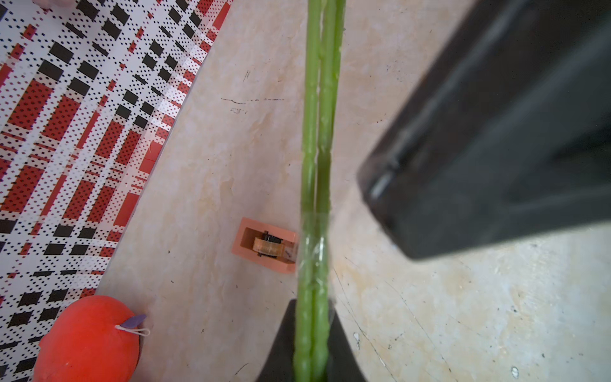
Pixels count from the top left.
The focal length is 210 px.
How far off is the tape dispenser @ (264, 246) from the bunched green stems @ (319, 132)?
19.9 cm

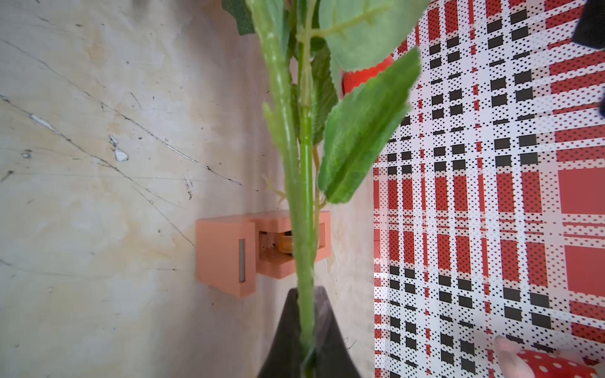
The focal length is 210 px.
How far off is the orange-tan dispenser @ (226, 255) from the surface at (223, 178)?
7.1 cm

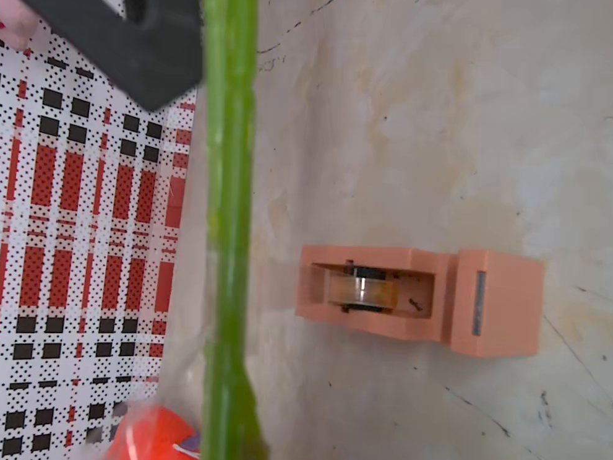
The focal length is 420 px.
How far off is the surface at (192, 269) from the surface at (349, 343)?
24.3 cm

